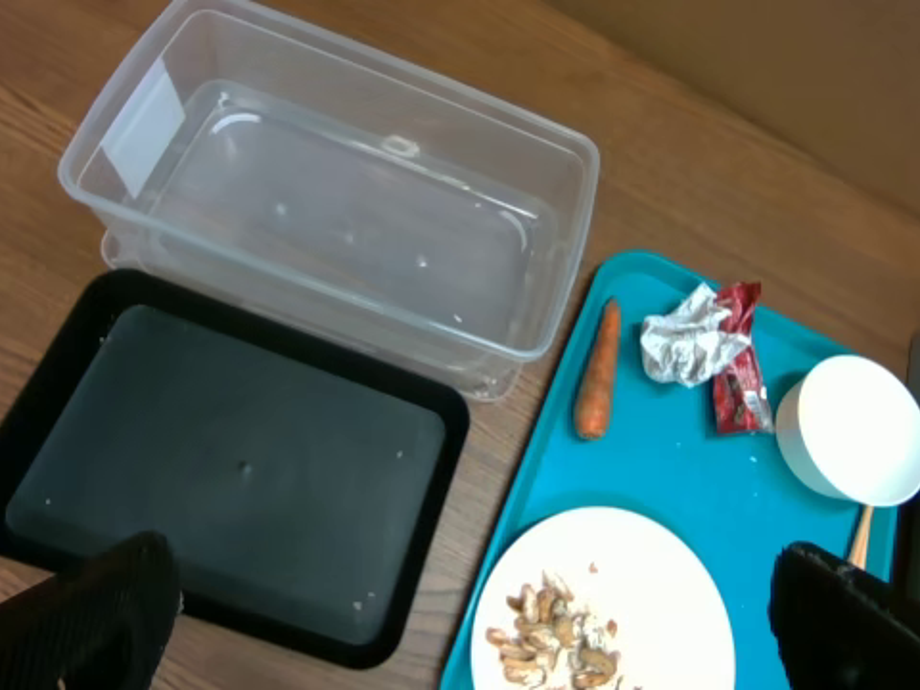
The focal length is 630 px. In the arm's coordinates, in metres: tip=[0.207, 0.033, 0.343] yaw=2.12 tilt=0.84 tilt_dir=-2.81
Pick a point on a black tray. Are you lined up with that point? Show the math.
Black tray: pixel (242, 439)
Where the gripper would land if lowered vertically: (351, 575)
Offset right in the picture ~ -0.081 m
Offset up in the picture ~ 0.086 m
Picture right, in the arm's axes = (cos(yaw), sin(yaw)) = (cos(2.12), sin(2.12)) = (-0.522, 0.853)
Picture up, in the arm's axes = (-sin(yaw), cos(yaw)) = (-0.853, -0.522)
Move = offset right * picture right + offset up * picture up = -0.081 * (-0.522, 0.853) + 0.086 * (-0.853, -0.522) = (-0.031, -0.114) m
New position = tip + move = (0.207, 0.033) + (-0.031, -0.114) = (0.176, -0.081) m
Length of the move = sqrt((-0.031)**2 + (-0.114)**2) = 0.118 m
Lined up (within 0.02 m)? 0.118 >= 0.02, so no
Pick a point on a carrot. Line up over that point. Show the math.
Carrot: pixel (593, 411)
Where the gripper would land if lowered vertically: (351, 575)
Offset right in the picture ~ 0.168 m
Offset up in the picture ~ 0.119 m
Picture right, in the arm's axes = (cos(yaw), sin(yaw)) = (cos(2.12), sin(2.12)) = (-0.522, 0.853)
Picture up, in the arm's axes = (-sin(yaw), cos(yaw)) = (-0.853, -0.522)
Move = offset right * picture right + offset up * picture up = 0.168 * (-0.522, 0.853) + 0.119 * (-0.853, -0.522) = (-0.189, 0.081) m
New position = tip + move = (0.207, 0.033) + (-0.189, 0.081) = (0.018, 0.114) m
Length of the move = sqrt((-0.189)**2 + 0.081**2) = 0.206 m
Already lined up (within 0.02 m)? 0.206 >= 0.02, so no
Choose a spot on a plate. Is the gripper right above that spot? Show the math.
Plate: pixel (625, 566)
Where the gripper would land if lowered vertically: (351, 575)
Offset right in the picture ~ 0.196 m
Offset up in the picture ~ 0.009 m
Picture right, in the arm's axes = (cos(yaw), sin(yaw)) = (cos(2.12), sin(2.12)) = (-0.522, 0.853)
Picture up, in the arm's axes = (-sin(yaw), cos(yaw)) = (-0.853, -0.522)
Move = offset right * picture right + offset up * picture up = 0.196 * (-0.522, 0.853) + 0.009 * (-0.853, -0.522) = (-0.110, 0.162) m
New position = tip + move = (0.207, 0.033) + (-0.110, 0.162) = (0.097, 0.195) m
Length of the move = sqrt((-0.110)**2 + 0.162**2) = 0.196 m
Lined up (within 0.02 m)? 0.196 >= 0.02, so no
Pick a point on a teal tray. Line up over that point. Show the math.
Teal tray: pixel (708, 482)
Where the gripper would land if lowered vertically: (351, 575)
Offset right in the picture ~ 0.275 m
Offset up in the picture ~ 0.073 m
Picture right, in the arm's axes = (cos(yaw), sin(yaw)) = (cos(2.12), sin(2.12)) = (-0.522, 0.853)
Picture up, in the arm's axes = (-sin(yaw), cos(yaw)) = (-0.853, -0.522)
Move = offset right * picture right + offset up * picture up = 0.275 * (-0.522, 0.853) + 0.073 * (-0.853, -0.522) = (-0.206, 0.196) m
New position = tip + move = (0.207, 0.033) + (-0.206, 0.196) = (0.001, 0.229) m
Length of the move = sqrt((-0.206)**2 + 0.196**2) = 0.284 m
Already lined up (within 0.02 m)? 0.284 >= 0.02, so no
